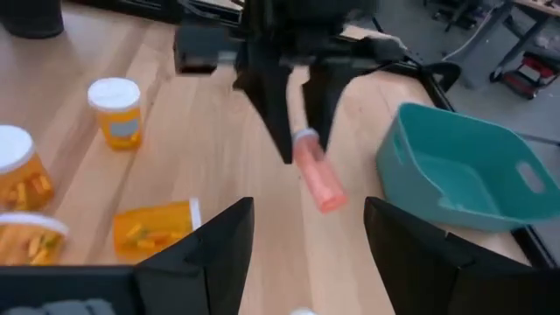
Input: From the wrist camera's view, if the gripper slides left, is it moving toward or away from the cap located at x=114, y=92?
Output: toward
Input: Which way should I push the small pink bottle located at x=318, y=171 to get it closer to the cap located at x=114, y=92: right or left, from the camera's view?
Output: left
